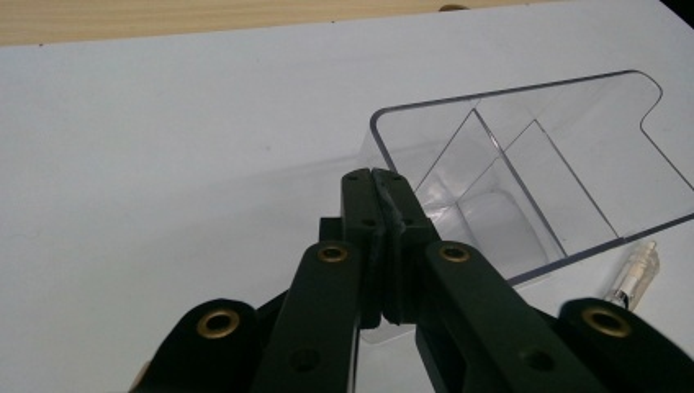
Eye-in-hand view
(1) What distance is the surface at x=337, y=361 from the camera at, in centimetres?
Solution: Estimated at 5.0 centimetres.
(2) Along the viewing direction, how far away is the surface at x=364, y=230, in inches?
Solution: Maybe 3.3 inches.
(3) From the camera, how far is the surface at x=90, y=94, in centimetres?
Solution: 21.5 centimetres, roughly.
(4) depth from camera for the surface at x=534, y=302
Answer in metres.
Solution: Roughly 0.201 metres from the viewpoint.
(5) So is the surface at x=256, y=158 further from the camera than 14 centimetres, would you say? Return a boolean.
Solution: true
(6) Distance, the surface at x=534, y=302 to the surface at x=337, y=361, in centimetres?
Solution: That's roughly 18.9 centimetres.
